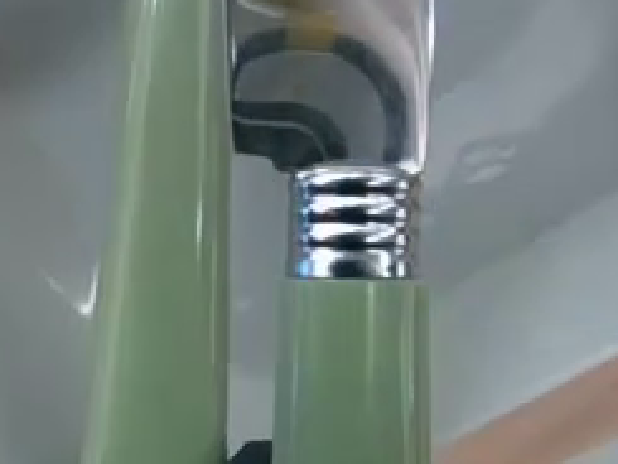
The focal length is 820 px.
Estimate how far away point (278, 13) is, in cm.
8.6
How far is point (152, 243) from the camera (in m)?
0.100
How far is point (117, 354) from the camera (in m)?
0.100
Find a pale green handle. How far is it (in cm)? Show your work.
Pixel: (155, 435)
Edges: (105, 259), (226, 269)
Apparent span = √((226 − 105)² + (269 − 259)²) = 121 px
Physical span ≈ 1.5 cm
Distance = focal length × physical span / apparent span = 820 × 1.5 / 121 = 10.2 cm
